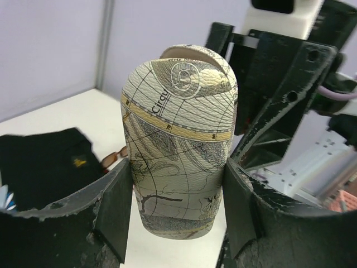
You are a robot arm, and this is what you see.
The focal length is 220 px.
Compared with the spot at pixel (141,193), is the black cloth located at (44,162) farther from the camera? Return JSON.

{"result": true}

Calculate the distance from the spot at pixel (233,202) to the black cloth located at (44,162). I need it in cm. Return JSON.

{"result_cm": 56.5}

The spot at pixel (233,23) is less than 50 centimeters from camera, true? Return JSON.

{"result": false}

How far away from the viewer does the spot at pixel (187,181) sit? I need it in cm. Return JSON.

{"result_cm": 12.7}

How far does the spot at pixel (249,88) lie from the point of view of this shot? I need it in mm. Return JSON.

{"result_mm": 203}

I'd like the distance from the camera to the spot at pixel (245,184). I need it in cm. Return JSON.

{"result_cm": 9.4}

